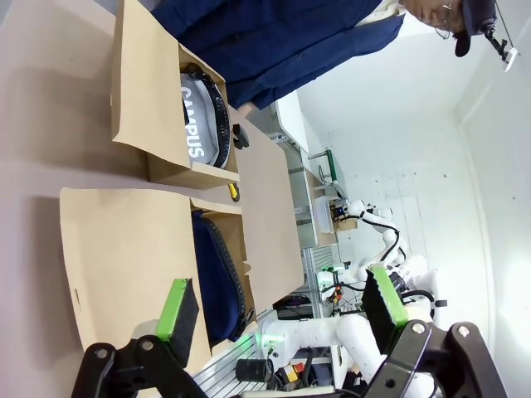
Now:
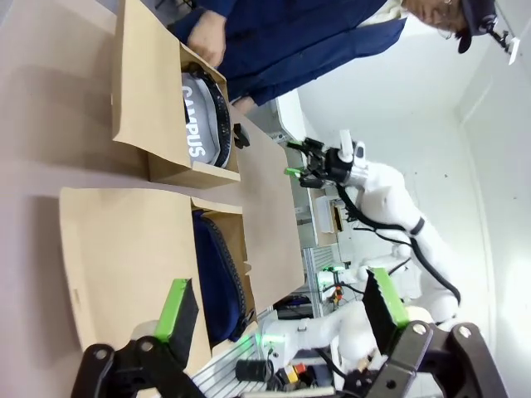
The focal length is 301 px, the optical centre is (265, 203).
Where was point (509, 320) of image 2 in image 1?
[508, 320]
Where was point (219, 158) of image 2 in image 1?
[218, 159]
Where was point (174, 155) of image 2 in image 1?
[174, 156]
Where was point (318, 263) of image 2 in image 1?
[317, 263]
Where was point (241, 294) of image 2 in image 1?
[241, 294]
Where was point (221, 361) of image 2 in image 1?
[222, 360]
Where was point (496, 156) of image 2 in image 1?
[495, 156]
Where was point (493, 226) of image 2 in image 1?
[492, 226]
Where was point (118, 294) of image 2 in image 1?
[118, 294]
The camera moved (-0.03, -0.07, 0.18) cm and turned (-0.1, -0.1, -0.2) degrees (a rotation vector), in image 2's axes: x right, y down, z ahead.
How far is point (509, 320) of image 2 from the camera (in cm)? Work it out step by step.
Same point in image 1: (508, 320)
Lens distortion: too large to triangulate
Depth ≈ 218.5 cm
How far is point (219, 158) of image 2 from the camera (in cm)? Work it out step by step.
Same point in image 1: (218, 159)
Lens distortion: small
Corrected for the turn = (218, 159) rotated by (0.1, 0.1, 0.2) degrees = (219, 158)
Disparity in x = 219 − 219 = 0 px, too small to triangulate
Depth ≈ 59.0 cm
